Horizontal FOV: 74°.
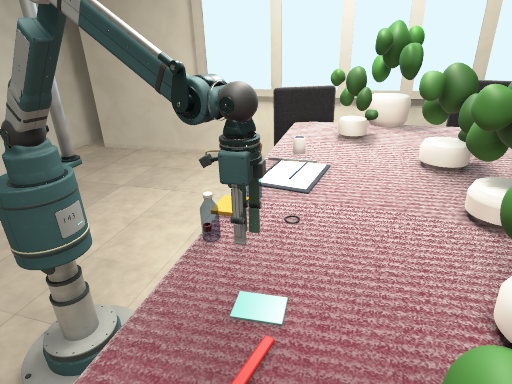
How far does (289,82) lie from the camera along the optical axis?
3.89 metres

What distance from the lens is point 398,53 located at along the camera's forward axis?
96.67 inches

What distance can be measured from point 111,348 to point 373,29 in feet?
11.94

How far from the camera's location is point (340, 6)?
3448mm

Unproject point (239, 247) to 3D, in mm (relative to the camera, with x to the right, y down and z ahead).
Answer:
(-58, 194, 1200)

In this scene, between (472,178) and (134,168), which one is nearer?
(472,178)

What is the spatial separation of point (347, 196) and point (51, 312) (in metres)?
1.79

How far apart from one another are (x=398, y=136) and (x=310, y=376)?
205.4 centimetres

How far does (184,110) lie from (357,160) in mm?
1475

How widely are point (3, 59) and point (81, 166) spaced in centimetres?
144.4

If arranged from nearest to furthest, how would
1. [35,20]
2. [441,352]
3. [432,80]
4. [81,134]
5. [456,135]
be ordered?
[441,352], [35,20], [432,80], [456,135], [81,134]

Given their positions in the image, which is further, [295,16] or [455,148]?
[295,16]

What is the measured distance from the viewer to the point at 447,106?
5.610 feet

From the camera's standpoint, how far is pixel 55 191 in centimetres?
127.9

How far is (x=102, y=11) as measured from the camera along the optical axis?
2.315 ft

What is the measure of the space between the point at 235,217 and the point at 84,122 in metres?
5.21

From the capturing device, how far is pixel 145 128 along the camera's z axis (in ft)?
15.58

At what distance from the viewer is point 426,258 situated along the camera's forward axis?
1.11 metres

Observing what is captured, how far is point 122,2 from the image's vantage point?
162.33 inches

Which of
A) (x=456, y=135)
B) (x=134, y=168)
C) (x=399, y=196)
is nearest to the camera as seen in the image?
(x=399, y=196)

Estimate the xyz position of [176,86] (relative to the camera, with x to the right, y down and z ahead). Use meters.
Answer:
(-0.161, -0.213, 0.692)

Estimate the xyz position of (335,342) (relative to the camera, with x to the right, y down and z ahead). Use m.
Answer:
(0.190, 0.359, 0.818)

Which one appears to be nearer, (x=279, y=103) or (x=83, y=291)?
(x=83, y=291)
